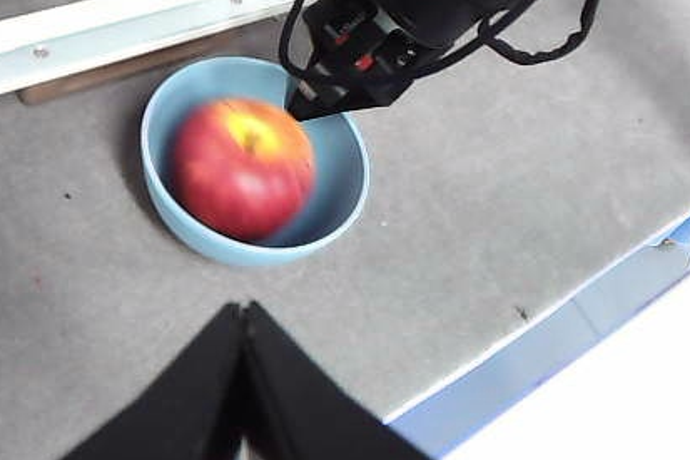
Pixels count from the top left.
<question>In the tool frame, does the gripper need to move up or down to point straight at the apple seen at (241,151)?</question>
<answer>down</answer>
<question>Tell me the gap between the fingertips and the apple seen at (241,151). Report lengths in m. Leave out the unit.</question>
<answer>0.241</answer>
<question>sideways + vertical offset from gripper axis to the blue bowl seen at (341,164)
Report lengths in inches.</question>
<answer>right 2.1; down 2.6</answer>
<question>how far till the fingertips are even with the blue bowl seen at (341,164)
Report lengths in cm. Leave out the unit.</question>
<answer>27.0</answer>
